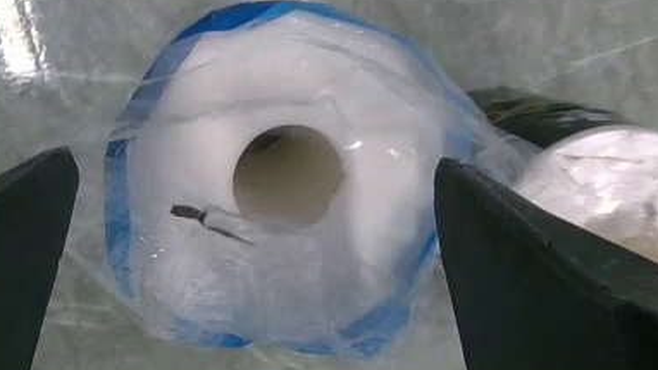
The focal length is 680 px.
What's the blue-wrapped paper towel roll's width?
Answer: 0.107 meters
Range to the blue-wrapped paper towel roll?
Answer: 0.214 meters
